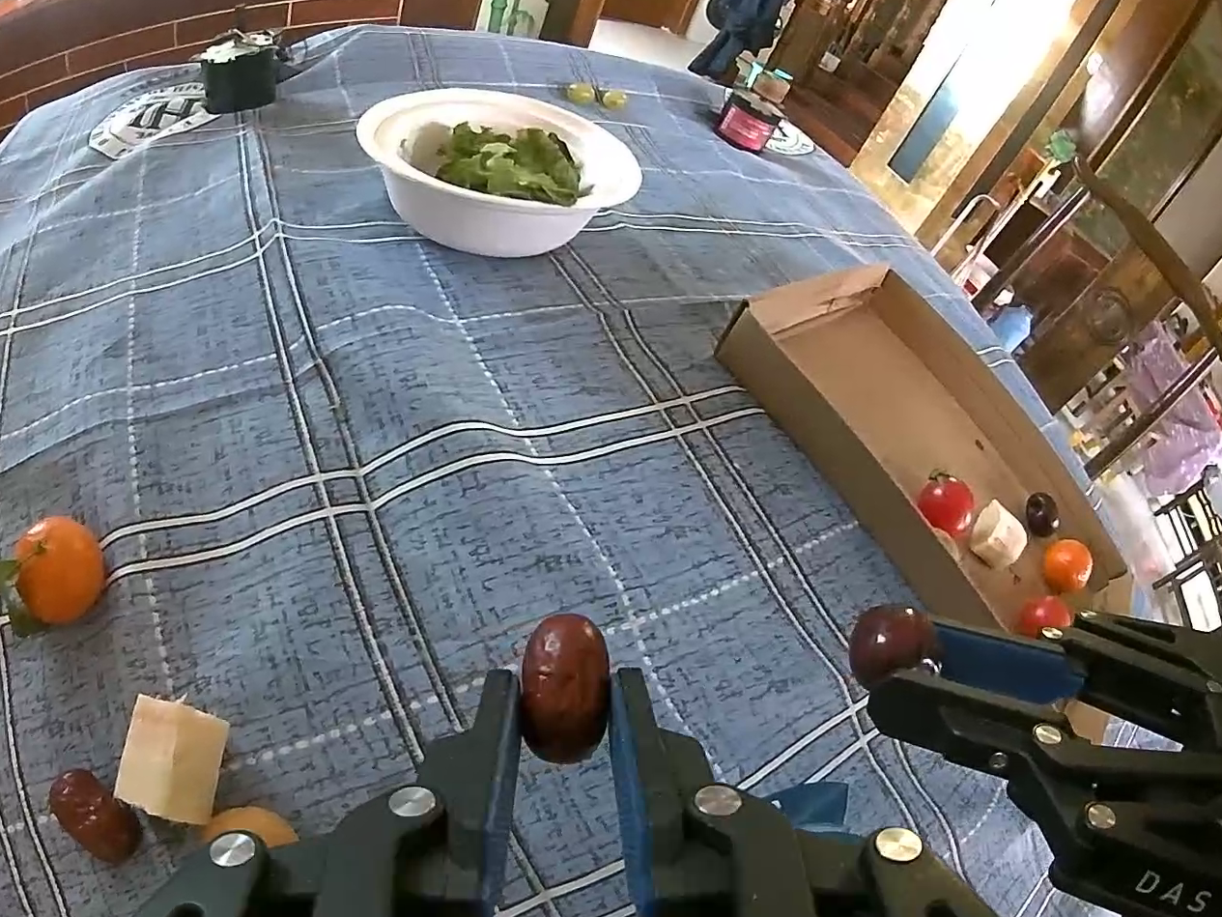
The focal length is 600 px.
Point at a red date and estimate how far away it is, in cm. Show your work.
Pixel: (562, 700)
Edge pixels: (561, 764), (568, 614)
Size in the image = sqrt((568 - 561)^2 + (764 - 614)^2) = 150 px
Real size: about 3.1 cm
Depth = focal length * real size / size in the image = 600 * 3.1 / 150 = 12.4 cm
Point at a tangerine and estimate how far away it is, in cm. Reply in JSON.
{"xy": [57, 571], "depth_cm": 13.6}
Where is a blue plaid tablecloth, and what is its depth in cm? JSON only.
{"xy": [397, 441], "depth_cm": 21.3}
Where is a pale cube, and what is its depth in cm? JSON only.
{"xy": [172, 757], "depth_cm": 12.1}
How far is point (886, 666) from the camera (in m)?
0.14
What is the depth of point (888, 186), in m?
1.72
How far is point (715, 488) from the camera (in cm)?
25.0
